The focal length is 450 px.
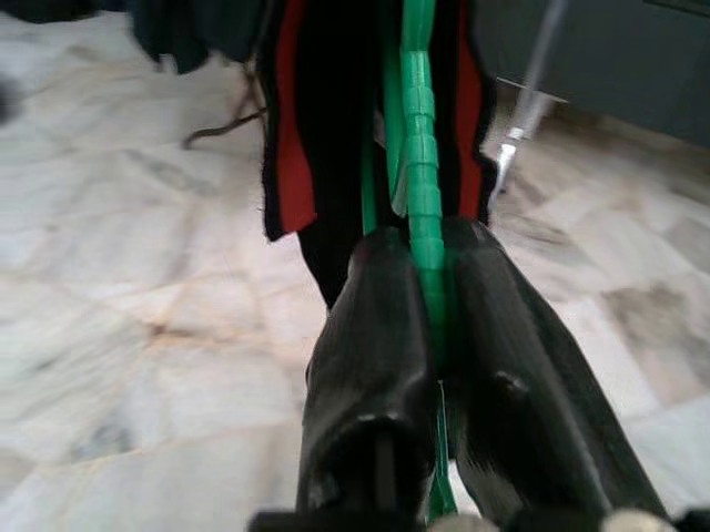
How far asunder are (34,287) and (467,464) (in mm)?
1181

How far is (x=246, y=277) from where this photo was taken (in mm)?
1079

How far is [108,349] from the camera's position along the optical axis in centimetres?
91.7

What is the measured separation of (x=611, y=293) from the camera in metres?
1.16

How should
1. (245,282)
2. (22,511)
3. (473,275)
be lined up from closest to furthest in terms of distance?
(473,275)
(22,511)
(245,282)

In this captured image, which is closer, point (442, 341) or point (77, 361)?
point (442, 341)

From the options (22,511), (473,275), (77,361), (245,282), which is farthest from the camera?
(245,282)

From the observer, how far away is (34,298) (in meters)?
0.98

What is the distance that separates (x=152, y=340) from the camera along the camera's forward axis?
939 mm

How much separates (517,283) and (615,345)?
1.15 metres

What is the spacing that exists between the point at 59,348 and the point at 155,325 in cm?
18.6

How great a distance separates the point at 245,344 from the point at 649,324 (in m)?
0.96

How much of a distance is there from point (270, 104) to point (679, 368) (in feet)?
3.97

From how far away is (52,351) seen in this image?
2.967ft

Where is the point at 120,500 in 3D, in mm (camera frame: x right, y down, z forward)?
(-401, 407, 762)

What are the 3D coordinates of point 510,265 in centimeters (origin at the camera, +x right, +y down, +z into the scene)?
(2.3, 0.1, 6.7)

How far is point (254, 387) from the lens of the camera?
0.89 m

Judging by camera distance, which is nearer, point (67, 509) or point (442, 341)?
point (442, 341)

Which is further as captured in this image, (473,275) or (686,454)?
(686,454)

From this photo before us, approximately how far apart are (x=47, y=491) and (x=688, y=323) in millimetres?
1415

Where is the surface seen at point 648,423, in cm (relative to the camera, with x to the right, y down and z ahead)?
(58.8, 32.7, 90.2)

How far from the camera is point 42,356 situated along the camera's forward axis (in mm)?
898

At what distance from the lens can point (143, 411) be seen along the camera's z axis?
847 mm
